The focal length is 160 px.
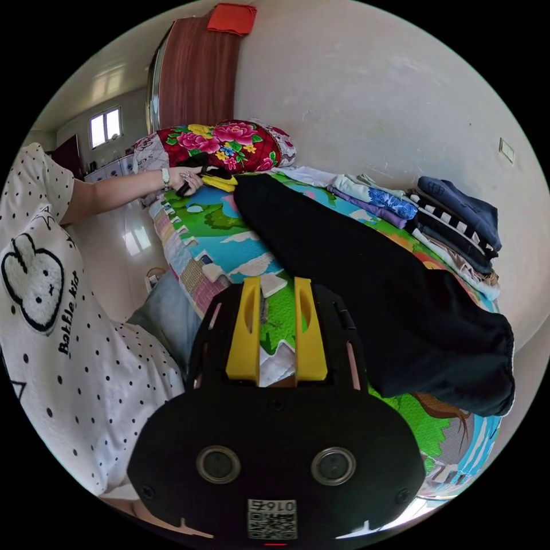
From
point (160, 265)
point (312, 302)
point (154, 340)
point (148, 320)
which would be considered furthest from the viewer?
point (160, 265)

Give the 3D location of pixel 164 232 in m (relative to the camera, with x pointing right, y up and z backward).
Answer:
(-0.457, 0.189, -0.541)

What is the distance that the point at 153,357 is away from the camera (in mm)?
306

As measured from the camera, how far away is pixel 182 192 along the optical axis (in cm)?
55.6

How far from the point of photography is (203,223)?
0.494 meters

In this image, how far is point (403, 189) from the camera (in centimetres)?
84.0

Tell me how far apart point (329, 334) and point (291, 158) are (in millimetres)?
1611

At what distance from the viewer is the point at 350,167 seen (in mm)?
1032

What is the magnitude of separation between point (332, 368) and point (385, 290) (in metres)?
0.328

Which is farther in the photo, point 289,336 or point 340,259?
point 340,259

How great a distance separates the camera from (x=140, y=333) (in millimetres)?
353

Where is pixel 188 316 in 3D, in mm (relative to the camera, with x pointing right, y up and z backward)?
(-332, -138, -537)

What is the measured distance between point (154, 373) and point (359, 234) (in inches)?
26.60

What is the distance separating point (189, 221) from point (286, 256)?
0.394 m

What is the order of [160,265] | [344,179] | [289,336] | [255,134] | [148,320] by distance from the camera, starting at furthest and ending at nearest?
[160,265]
[255,134]
[344,179]
[148,320]
[289,336]

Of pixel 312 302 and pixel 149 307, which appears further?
pixel 149 307

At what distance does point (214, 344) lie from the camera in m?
0.070

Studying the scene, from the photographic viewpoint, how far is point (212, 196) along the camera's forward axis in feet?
2.123

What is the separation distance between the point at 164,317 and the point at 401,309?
2.275 ft

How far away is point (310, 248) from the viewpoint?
0.408m

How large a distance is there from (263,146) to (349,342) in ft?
4.649

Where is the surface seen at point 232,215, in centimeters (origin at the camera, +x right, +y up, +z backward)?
(-16.0, 22.9, -53.9)

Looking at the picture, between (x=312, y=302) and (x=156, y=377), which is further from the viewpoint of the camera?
(x=156, y=377)
